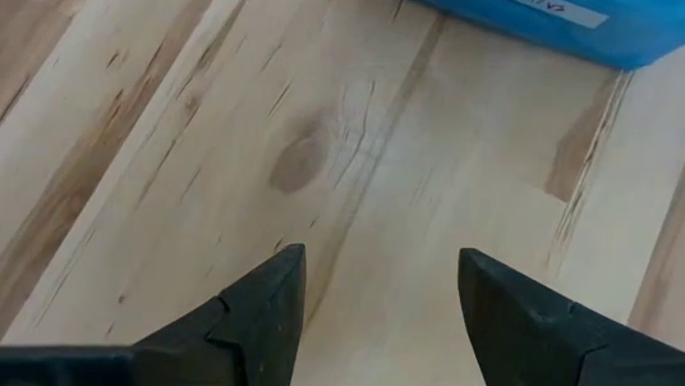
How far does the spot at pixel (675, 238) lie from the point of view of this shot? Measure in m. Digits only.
0.18
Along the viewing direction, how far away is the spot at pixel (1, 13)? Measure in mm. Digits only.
168
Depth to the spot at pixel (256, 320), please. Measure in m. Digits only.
0.07
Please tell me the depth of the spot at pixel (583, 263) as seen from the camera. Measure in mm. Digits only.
175
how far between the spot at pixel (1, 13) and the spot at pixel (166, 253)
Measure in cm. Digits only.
12
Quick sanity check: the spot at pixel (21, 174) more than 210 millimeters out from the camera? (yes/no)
no
